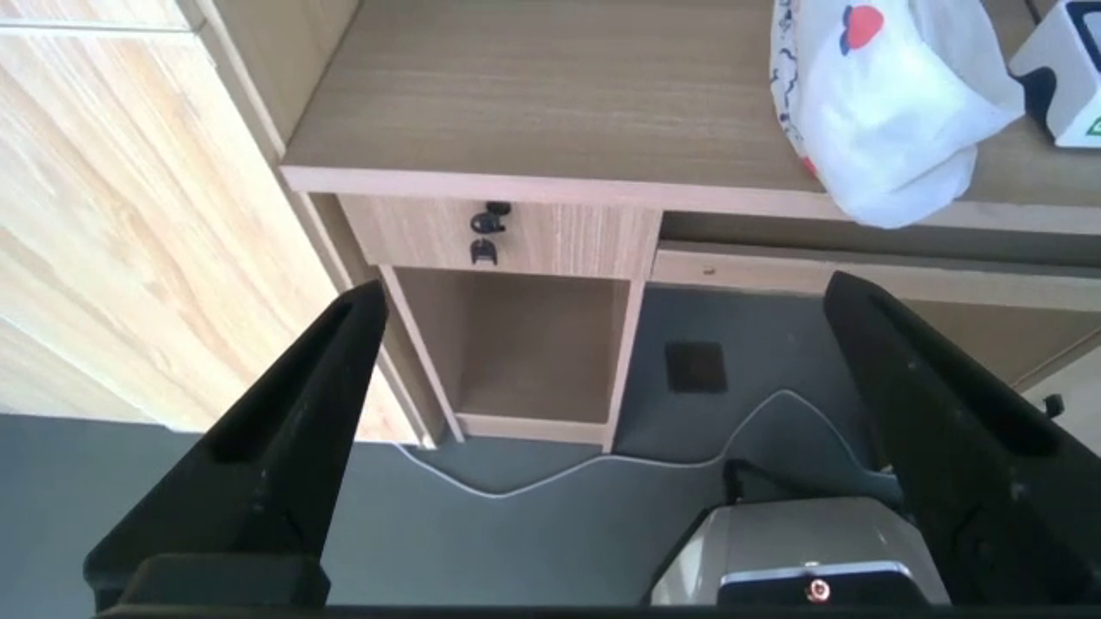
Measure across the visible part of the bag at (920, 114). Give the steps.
Real span: about 17.5 cm
Endpoints: (778, 114), (1022, 114)
Apparent span = 1022 - 778 = 244 px
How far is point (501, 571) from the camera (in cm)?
95.5
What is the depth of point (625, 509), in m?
1.01
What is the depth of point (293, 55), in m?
0.48
